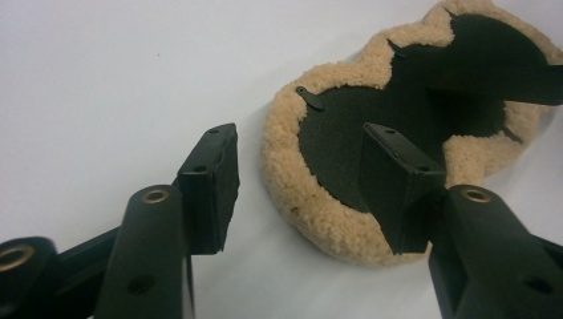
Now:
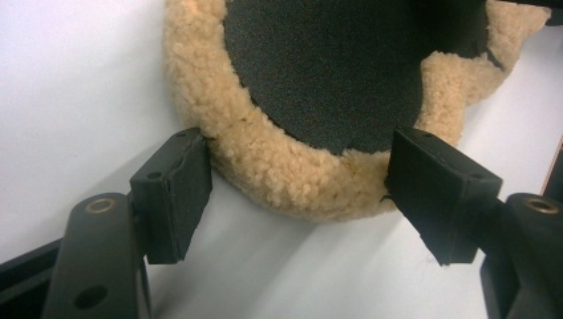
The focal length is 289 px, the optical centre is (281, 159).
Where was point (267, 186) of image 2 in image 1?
[331, 238]
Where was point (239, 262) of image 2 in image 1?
[314, 294]
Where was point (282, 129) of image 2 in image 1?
[338, 200]
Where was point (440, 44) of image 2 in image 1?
[459, 129]
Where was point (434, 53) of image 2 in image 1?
[453, 137]
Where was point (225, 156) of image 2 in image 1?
[302, 219]
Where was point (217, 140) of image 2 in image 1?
[298, 209]
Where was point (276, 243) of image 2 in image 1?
[340, 282]
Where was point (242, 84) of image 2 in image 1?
[312, 173]
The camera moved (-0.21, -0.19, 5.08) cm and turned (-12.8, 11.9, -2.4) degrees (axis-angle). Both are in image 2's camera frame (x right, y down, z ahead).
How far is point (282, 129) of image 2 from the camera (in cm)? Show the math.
In image 1: (338, 200)
Lens distortion: small
Without the rotation = (338, 200) rotated by (12.8, -11.9, 2.4) degrees = (276, 136)
Shift in y = 136 - 129 = 7 px, too small to triangulate
Depth ≈ 9.1 cm
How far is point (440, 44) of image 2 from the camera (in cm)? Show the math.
In image 1: (459, 129)
Lens distortion: small
Without the rotation = (459, 129) rotated by (12.8, -11.9, 2.4) degrees = (393, 73)
Shift in x = 393 - 440 = -47 px
Pixels from centre = 393 - 281 = 112 px
Depth = (focal length × move right - pixels from centre × move ahead) / shift = (289 × (-0.21) - 112 × 5.08) / (-47) = (-60.69 - 568.96) / (-47) = -629.65 / (-47) = 13.4 cm
